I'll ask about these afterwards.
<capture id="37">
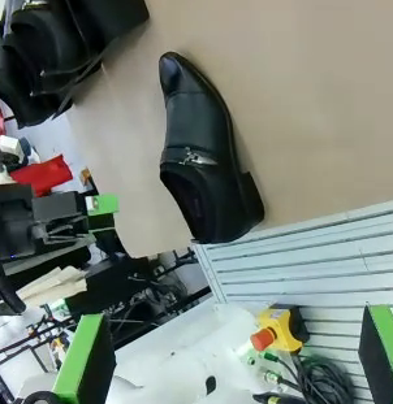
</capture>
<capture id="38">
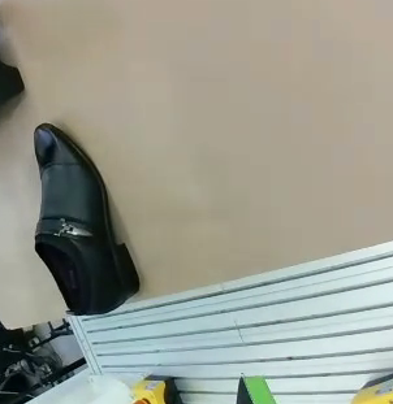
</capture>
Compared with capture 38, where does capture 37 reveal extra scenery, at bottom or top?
Bottom.
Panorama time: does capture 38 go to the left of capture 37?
No.
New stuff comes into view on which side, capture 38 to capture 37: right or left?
Left.
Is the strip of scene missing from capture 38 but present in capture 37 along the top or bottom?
Bottom.
